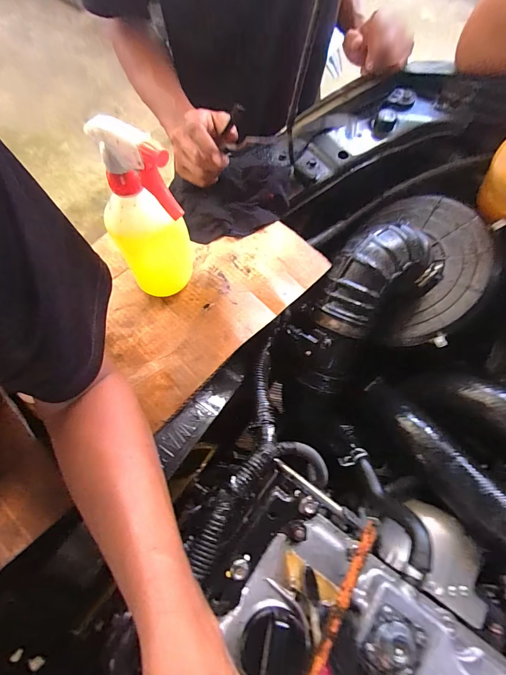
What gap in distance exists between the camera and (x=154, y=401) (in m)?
0.382

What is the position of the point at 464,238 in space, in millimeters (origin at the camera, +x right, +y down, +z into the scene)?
(292, -137, 478)

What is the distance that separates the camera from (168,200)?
0.289 metres

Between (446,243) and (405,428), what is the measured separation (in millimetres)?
266

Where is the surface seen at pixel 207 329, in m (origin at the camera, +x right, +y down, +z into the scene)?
(-0.054, -0.010, 0.409)

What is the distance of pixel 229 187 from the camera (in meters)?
0.479

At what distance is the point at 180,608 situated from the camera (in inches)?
8.48

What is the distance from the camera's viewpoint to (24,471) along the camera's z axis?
13.82 inches

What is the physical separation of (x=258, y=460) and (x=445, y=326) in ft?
0.989

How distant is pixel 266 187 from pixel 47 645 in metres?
0.557

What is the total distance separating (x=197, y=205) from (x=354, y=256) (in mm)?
226

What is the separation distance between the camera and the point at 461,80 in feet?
1.680

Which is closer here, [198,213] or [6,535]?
[6,535]

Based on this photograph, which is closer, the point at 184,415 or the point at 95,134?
the point at 95,134

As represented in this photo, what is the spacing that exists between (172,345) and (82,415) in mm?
140

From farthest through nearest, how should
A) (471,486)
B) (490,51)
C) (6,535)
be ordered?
1. (490,51)
2. (471,486)
3. (6,535)

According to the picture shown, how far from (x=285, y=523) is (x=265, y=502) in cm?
2.9

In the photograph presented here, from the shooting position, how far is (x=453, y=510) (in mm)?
407

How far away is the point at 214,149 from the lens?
0.388 m

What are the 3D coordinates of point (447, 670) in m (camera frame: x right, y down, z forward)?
(0.173, 0.297, 0.308)

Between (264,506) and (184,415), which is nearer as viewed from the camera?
(264,506)

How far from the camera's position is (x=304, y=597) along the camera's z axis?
0.328 metres

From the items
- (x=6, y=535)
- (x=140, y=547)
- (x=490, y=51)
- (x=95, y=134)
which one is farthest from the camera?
(x=490, y=51)
